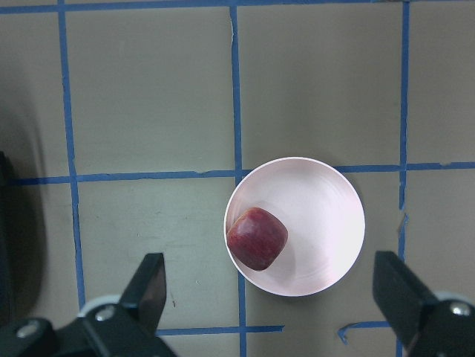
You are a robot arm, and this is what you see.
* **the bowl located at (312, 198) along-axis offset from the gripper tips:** 340 mm
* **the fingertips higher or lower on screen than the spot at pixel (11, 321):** higher
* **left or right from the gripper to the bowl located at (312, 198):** right
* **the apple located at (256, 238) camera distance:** 433 mm
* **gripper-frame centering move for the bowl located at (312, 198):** 81 mm right and 64 mm down
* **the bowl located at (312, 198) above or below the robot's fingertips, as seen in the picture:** above
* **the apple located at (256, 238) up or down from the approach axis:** down
